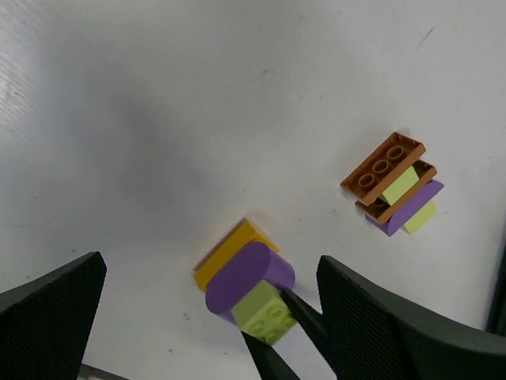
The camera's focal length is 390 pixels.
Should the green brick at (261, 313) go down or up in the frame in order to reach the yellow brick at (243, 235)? up
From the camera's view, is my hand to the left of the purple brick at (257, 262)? yes
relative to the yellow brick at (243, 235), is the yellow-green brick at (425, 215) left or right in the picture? right
